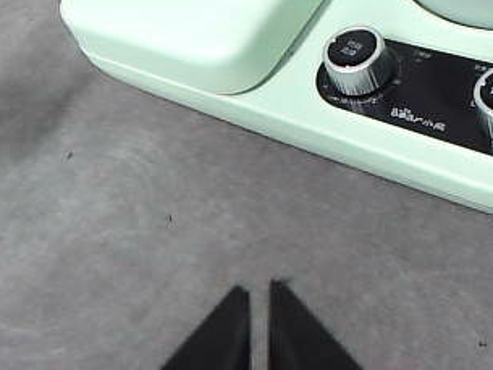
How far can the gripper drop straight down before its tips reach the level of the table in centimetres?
24.0 cm
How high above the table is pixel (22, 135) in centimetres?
0.0 cm
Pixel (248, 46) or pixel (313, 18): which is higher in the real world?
pixel (248, 46)
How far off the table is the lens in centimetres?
34.9 cm
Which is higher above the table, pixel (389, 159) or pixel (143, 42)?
pixel (143, 42)
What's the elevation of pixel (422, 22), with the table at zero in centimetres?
5.6 cm
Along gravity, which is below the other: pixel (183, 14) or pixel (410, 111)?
pixel (410, 111)
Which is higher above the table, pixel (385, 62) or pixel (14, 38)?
pixel (385, 62)
